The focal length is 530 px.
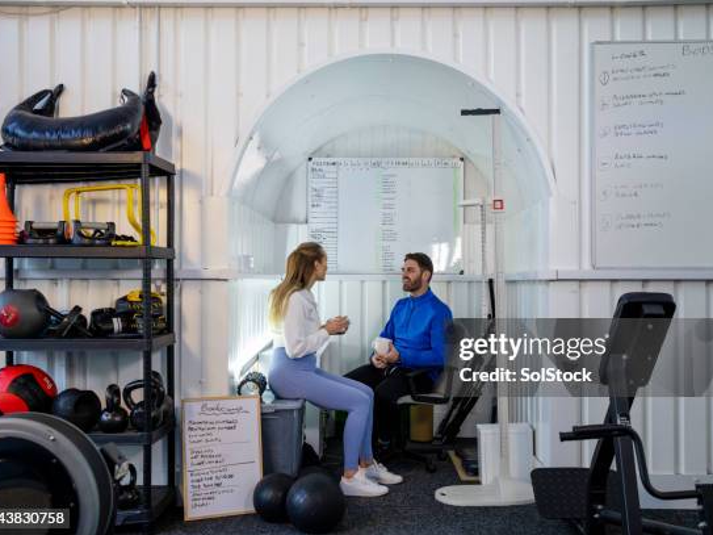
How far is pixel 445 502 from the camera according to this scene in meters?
2.77

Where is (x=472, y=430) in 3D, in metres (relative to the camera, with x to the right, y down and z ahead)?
(0.90, 1.27, 4.08)

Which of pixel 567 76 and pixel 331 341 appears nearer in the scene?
pixel 567 76

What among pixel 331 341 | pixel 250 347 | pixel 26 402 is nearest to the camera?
pixel 26 402

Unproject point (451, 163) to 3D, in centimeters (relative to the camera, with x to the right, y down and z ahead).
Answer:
(77, -84, 426)

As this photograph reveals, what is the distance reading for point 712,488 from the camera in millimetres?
1875

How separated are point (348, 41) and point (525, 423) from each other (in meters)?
2.35

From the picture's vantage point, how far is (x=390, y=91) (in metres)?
3.46

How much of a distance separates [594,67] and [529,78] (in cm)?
34

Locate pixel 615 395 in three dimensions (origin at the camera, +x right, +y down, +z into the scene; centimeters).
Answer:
(98, 48, 198)

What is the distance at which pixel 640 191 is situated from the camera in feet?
9.06

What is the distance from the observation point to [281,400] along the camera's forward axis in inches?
118

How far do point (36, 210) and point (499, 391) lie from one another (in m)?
2.67

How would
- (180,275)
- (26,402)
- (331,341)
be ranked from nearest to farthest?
(26,402) → (180,275) → (331,341)

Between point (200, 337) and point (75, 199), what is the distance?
98 cm

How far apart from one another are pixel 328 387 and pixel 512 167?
1.81m

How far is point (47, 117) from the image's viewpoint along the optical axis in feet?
8.66

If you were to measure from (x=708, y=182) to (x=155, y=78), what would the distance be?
118 inches

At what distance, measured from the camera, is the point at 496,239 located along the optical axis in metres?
2.76

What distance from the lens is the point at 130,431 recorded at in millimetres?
2519

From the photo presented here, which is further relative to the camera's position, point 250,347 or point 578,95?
point 250,347

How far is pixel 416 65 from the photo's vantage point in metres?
2.96

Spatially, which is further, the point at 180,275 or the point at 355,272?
the point at 355,272
